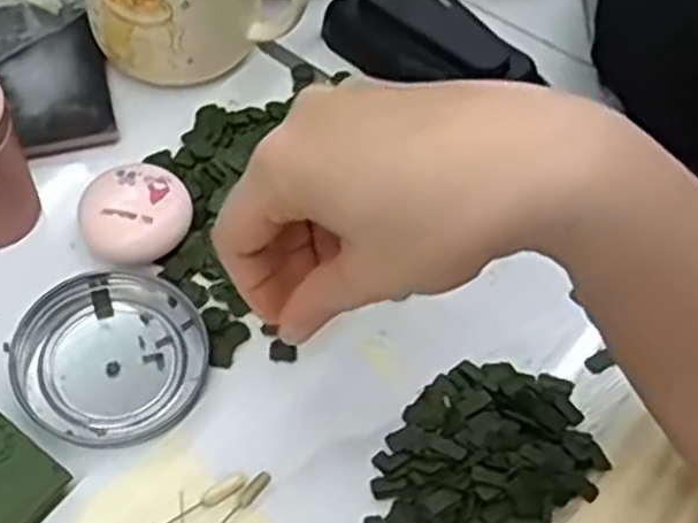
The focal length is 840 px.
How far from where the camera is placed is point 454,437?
32.6cm

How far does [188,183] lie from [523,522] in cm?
20.6

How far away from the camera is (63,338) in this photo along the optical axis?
0.343m

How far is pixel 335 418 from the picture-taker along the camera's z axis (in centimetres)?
33.9

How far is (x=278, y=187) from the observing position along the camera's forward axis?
0.269 meters

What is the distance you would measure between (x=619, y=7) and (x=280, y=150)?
0.221m

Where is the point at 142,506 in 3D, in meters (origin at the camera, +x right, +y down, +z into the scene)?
(-0.079, 0.094, 0.306)

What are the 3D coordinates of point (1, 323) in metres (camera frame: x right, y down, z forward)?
(-0.148, 0.026, 0.343)

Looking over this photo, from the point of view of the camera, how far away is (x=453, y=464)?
314 mm

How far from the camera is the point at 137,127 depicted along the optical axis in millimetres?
414

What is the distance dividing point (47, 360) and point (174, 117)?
144 mm

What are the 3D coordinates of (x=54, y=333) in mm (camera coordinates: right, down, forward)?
(-125, 30, 343)

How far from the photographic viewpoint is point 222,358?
13.62 inches

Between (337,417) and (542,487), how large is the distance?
0.272ft

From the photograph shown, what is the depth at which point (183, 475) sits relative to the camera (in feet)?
1.032

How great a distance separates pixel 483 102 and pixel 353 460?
0.485ft

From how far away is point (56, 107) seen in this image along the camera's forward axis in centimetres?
40.8
